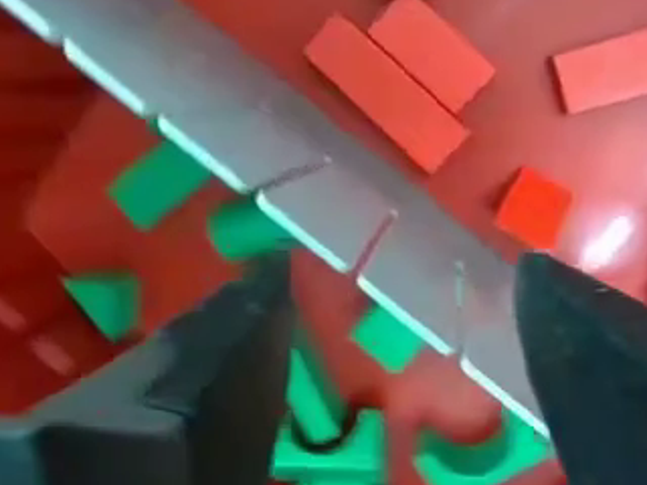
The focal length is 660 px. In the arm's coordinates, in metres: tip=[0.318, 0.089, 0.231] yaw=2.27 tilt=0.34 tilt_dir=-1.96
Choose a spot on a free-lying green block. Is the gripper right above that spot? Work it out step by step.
Free-lying green block: pixel (354, 461)
Going straight down, the gripper lands at: (439, 184)
Gap right in the image ≈ -0.041 m
Gap up in the image ≈ -0.138 m
Image right, in the arm's axes = (cos(yaw), sin(yaw)) = (cos(2.27), sin(2.27)) = (-0.644, 0.765)
Image up, in the arm's axes = (-sin(yaw), cos(yaw)) = (-0.765, -0.644)
Move = gap right · image right + gap up · image up = -0.041 · (-0.644, 0.765) + (-0.138) · (-0.765, -0.644) = (0.132, 0.058) m
New position = tip + move = (0.318, 0.089) + (0.132, 0.058) = (0.450, 0.147) m
Distance to move = √(0.132² + 0.058²) = 0.144 m
Lined up (within 0.02 m)? 0.144 ≥ 0.02, so no
